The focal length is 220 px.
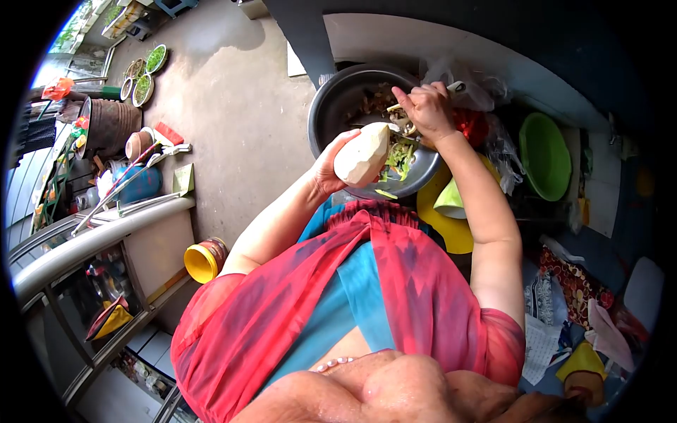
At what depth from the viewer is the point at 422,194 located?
0.658 meters

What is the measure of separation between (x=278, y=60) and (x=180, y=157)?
1.165 m

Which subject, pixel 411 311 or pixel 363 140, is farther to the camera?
pixel 363 140

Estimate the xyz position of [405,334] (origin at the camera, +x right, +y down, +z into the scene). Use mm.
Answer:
(63, 116, 184)

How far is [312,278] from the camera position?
23.1 cm

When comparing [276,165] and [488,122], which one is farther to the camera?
[276,165]

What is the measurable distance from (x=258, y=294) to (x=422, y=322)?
0.173 m

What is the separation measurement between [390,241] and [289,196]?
0.635ft

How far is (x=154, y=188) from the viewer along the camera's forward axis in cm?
149.8

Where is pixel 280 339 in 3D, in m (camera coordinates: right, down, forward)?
(-0.055, 0.113, 0.172)

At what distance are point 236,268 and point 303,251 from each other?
0.474ft

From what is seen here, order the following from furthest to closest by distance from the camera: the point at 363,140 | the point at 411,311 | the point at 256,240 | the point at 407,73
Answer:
the point at 407,73 → the point at 256,240 → the point at 363,140 → the point at 411,311

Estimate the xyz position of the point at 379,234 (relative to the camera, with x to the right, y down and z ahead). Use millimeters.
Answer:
(52, 25, 293)

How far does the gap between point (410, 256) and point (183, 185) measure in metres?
1.919

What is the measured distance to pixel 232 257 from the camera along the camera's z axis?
346mm

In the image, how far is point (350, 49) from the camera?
50.7cm

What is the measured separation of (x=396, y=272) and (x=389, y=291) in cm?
2.5

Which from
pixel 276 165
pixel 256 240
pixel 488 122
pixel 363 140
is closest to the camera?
pixel 363 140

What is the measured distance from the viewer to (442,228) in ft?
2.162

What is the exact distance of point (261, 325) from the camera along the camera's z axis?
180mm

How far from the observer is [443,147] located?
319mm

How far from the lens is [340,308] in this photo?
21.4cm
